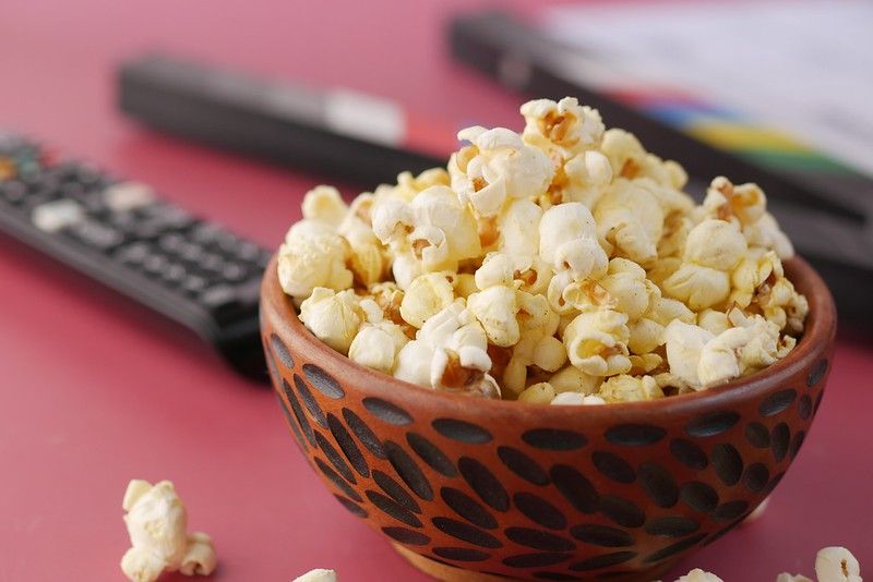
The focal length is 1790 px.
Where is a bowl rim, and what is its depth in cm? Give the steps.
Location: (632, 410)
Edges: (261, 327), (824, 353)
Apparent size = sqrt((824 - 261)^2 + (353 - 327)^2) = 564 px
True size: about 13.0 cm
Distance from the camera = focal length * true size / apparent size = 1790 * 13.0 / 564 = 41.3 cm
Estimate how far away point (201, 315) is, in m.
0.54
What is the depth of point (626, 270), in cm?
42.7
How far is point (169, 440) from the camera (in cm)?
51.2
